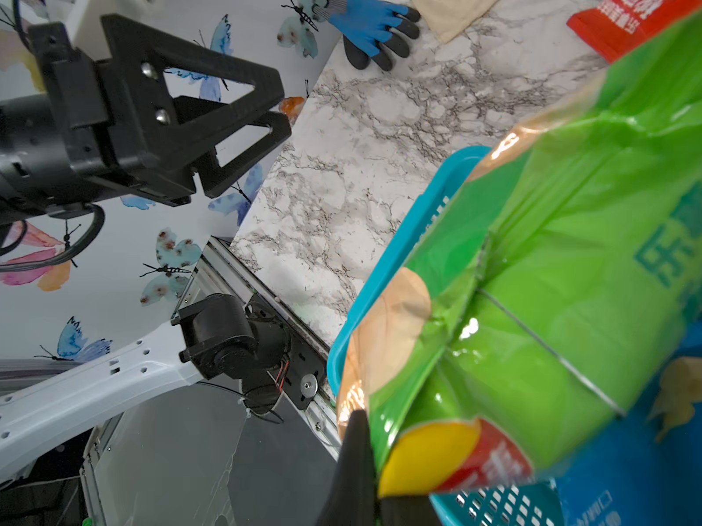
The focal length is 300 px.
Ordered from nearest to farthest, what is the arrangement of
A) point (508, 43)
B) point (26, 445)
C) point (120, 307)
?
1. point (26, 445)
2. point (508, 43)
3. point (120, 307)

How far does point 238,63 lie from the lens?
15.2 cm

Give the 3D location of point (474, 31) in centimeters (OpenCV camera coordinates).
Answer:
(18.4, -32.1, 42.5)

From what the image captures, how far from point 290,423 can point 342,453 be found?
40.4 centimetres

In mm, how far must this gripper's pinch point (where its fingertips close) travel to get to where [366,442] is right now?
20

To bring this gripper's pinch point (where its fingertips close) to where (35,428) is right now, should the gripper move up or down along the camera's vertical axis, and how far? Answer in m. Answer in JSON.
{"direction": "down", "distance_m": 0.085}

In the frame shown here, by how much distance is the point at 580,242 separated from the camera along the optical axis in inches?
2.33

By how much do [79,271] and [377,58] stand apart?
600mm

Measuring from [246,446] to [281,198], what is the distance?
1.285 feet

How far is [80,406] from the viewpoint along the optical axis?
0.955 ft

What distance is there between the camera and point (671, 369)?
147mm

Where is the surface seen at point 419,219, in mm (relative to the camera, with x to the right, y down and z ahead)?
(68, -40, 285)

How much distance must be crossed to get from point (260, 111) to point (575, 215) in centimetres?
15.6

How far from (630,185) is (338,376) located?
27.1 centimetres

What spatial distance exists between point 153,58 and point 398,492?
18.4 cm

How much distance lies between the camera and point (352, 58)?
538 mm

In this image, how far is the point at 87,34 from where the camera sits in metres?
0.134

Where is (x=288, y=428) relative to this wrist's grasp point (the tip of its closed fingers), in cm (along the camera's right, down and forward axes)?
(-9.5, 17.2, 33.5)

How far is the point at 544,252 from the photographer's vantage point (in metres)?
0.062

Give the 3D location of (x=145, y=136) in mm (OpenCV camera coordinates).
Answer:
(-91, -53, 136)

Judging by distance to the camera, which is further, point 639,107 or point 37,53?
point 37,53

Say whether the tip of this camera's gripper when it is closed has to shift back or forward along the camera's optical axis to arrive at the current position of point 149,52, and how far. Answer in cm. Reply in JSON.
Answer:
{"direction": "forward", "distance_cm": 4.3}

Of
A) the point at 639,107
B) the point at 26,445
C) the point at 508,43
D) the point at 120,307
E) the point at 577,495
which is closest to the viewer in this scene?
the point at 639,107

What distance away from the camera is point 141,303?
1.987 ft

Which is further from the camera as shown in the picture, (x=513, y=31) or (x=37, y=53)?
(x=513, y=31)

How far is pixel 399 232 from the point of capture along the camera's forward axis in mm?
294
